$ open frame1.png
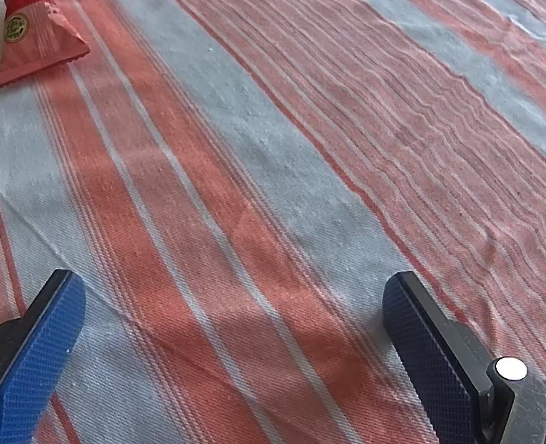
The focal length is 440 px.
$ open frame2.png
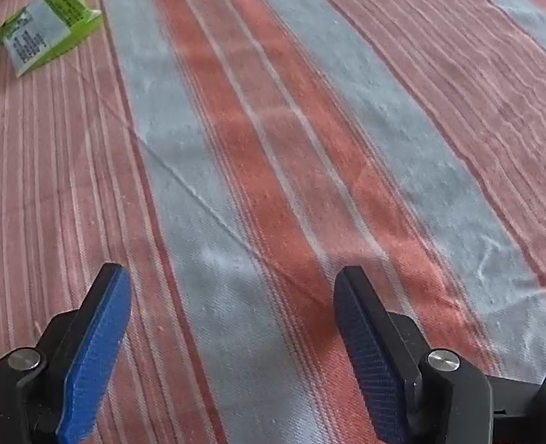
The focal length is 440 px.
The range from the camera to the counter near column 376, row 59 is 18 cm.
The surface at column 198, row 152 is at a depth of 16 cm.
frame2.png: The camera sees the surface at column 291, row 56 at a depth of 18 cm.
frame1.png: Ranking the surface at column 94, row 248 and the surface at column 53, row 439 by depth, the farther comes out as the surface at column 94, row 248.
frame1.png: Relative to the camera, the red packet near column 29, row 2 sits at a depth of 16 cm.
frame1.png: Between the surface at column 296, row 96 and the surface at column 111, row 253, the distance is 9 cm.
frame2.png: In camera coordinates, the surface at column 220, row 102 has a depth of 17 cm.
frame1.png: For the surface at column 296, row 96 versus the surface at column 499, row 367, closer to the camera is the surface at column 499, row 367.
